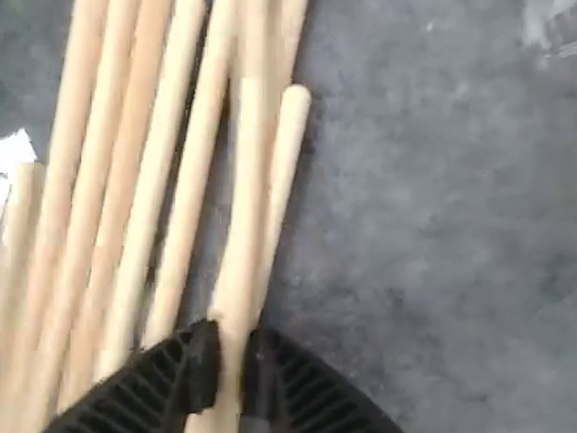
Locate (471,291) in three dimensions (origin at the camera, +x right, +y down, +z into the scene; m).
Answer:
(0.040, 0.016, 0.130)

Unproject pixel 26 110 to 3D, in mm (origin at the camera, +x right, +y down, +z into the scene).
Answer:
(-55, -22, 124)

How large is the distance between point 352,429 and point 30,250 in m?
0.080

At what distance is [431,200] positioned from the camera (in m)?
0.127

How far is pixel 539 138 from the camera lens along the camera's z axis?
125mm

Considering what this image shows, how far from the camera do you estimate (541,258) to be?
12.9 centimetres

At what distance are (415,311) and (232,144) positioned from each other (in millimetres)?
55

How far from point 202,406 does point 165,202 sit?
4.5cm

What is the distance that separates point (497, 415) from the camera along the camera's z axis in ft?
0.439

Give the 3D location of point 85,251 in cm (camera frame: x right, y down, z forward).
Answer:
(-4.5, 0.8, 12.9)

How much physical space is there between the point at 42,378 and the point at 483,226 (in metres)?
0.104

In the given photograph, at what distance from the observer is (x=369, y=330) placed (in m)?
0.131

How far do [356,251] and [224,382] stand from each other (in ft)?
0.132

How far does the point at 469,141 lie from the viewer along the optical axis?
125 mm

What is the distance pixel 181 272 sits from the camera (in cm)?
12.9

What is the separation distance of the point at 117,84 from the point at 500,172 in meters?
0.082

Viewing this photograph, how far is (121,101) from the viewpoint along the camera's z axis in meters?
0.125

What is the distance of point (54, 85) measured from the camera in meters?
0.123
